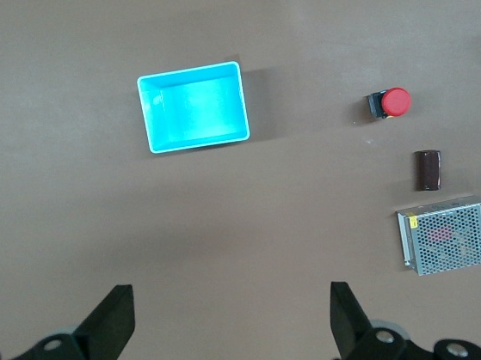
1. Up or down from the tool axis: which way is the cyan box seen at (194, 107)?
up
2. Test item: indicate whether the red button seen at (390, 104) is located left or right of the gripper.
right
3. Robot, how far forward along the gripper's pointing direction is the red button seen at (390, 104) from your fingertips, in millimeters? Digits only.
295
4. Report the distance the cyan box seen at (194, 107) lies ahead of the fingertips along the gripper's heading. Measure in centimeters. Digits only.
38.1
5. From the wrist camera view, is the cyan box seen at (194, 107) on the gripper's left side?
Yes
